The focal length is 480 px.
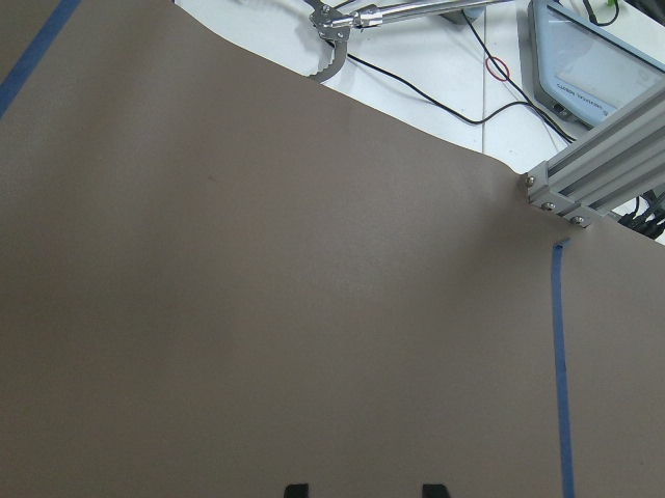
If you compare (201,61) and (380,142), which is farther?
(380,142)

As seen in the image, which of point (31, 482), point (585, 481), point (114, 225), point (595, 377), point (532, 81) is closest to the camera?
point (31, 482)

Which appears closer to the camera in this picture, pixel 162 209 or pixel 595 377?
pixel 162 209

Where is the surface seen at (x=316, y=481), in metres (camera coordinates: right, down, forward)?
(-0.009, 0.122, 0.255)

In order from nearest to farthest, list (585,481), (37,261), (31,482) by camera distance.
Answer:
(31,482)
(37,261)
(585,481)

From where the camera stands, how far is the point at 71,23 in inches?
12.06

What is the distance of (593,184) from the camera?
376 mm

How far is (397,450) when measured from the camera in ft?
0.917

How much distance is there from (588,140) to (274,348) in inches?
11.01

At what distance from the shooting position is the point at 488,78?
0.655 m

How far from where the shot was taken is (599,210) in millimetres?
403

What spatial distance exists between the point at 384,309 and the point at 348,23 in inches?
14.52

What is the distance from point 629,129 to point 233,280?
0.284 metres

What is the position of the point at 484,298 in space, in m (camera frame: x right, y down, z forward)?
(0.111, 0.034, 0.353)

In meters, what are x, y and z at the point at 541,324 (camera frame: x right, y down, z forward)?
(0.158, 0.055, 0.366)

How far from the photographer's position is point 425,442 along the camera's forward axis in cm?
28.9

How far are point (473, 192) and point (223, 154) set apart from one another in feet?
0.660

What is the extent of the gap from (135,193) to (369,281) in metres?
0.153

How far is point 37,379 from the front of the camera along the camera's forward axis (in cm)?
22.3

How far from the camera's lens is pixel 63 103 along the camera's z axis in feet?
0.927

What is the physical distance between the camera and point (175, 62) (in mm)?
327

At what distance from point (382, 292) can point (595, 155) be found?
19.0cm

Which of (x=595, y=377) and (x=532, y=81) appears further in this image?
(x=532, y=81)
